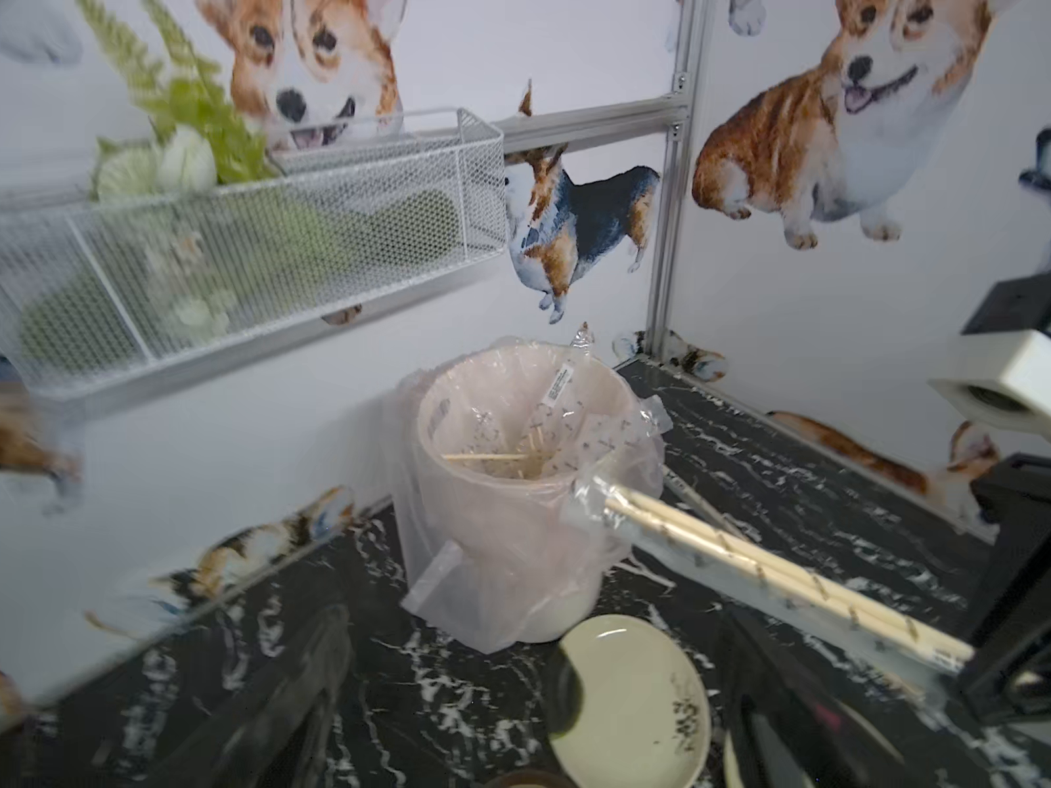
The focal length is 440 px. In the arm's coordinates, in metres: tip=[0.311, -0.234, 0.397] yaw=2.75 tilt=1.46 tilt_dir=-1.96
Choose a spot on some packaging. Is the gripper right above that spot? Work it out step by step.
Packaging: pixel (505, 572)
Going straight down, the gripper lands: below the picture
Offset right in the picture: about -0.025 m
Offset up in the picture: about 0.158 m
Picture right, in the arm's axes = (cos(yaw), sin(yaw)) = (cos(2.75), sin(2.75)) = (-0.924, 0.382)
Picture up, in the arm's axes = (-sin(yaw), cos(yaw)) = (-0.382, -0.924)
Move = offset right * picture right + offset up * picture up = -0.025 * (-0.924, 0.382) + 0.158 * (-0.382, -0.924) = (-0.037, -0.156) m
Target = tip + move = (0.311, -0.234) + (-0.037, -0.156) = (0.274, -0.390) m
Distance to move = sqrt((-0.037)^2 + (-0.156)^2) = 0.160 m
Lined up (within 0.02 m)? 0.160 >= 0.02, so no
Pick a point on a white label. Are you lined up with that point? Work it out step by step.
White label: pixel (567, 368)
Going straight down, the gripper lands: below the picture
Offset right in the picture: about 0.031 m
Offset up in the picture: about 0.328 m
Picture right, in the arm's axes = (cos(yaw), sin(yaw)) = (cos(2.75), sin(2.75)) = (-0.924, 0.382)
Picture up, in the arm's axes = (-sin(yaw), cos(yaw)) = (-0.382, -0.924)
Move = offset right * picture right + offset up * picture up = 0.031 * (-0.924, 0.382) + 0.328 * (-0.382, -0.924) = (-0.154, -0.291) m
Target = tip + move = (0.311, -0.234) + (-0.154, -0.291) = (0.157, -0.525) m
Distance to move = sqrt((-0.154)^2 + (-0.291)^2) = 0.329 m
Lined up (within 0.02 m)? 0.329 >= 0.02, so no
